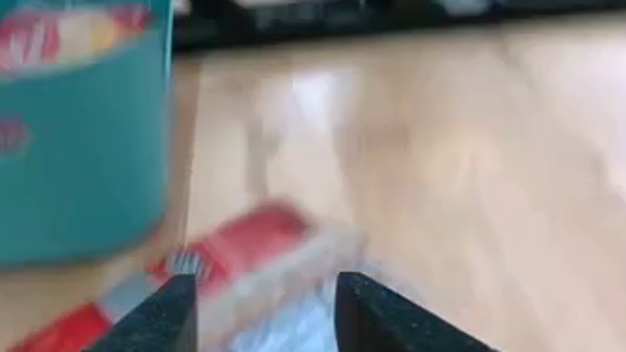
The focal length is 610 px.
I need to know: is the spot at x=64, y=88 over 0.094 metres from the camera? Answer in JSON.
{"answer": true}

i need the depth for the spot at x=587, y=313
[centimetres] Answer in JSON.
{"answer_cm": 28}

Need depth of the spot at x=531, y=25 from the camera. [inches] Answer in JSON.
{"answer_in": 21}

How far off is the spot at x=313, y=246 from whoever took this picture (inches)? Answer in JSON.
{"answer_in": 12}

